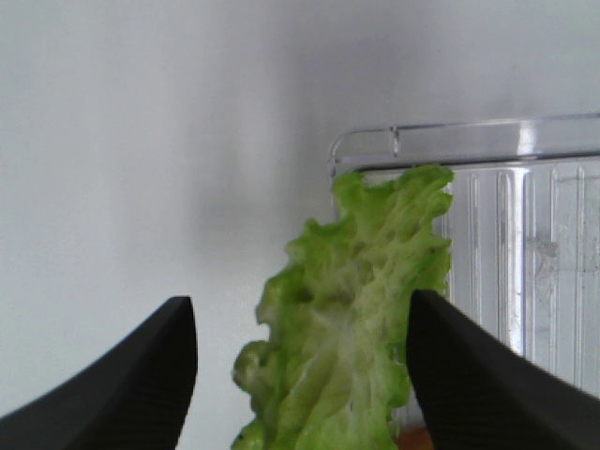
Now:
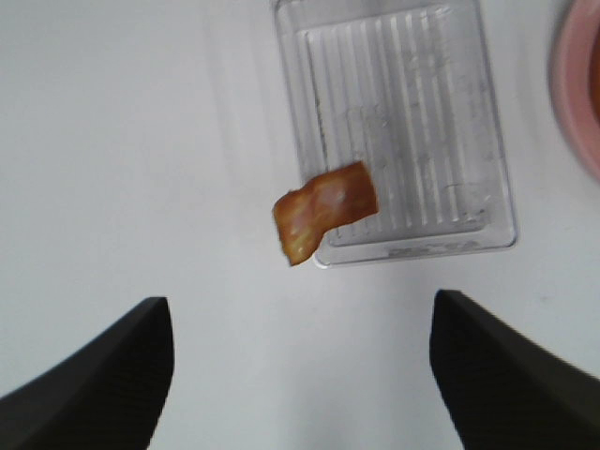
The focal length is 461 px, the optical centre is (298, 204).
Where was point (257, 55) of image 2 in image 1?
[261, 219]
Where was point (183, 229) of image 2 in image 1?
out of view
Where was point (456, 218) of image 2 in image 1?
out of view
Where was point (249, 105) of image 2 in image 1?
[241, 308]
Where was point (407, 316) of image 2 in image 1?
out of view
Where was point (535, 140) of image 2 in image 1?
out of view
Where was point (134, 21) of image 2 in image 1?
[14, 126]
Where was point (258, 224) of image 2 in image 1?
out of view
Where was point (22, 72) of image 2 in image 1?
out of view
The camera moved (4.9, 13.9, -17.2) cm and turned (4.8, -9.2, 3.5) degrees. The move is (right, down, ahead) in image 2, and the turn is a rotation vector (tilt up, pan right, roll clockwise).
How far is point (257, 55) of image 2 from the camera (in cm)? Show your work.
In image 1: (261, 219)
Lens distortion: small
Without the rotation = (261, 219) rotated by (-4.8, 9.2, -3.5) degrees = (337, 258)
Shift in y = 258 − 55 = 203 px
Pixels from centre = 258 − 204 = 54 px
Depth = (focal length × move down − pixels from centre × move ahead) / shift = (461 × 13.9 − 54 × (-17.2)) / 203 = (6407.9 − (-928.8)) / 203 = 7336.7 / 203 = 36.1 cm
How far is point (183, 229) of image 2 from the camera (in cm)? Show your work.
In image 1: out of view, so can't triangulate
Depth ≈ 37.4 cm
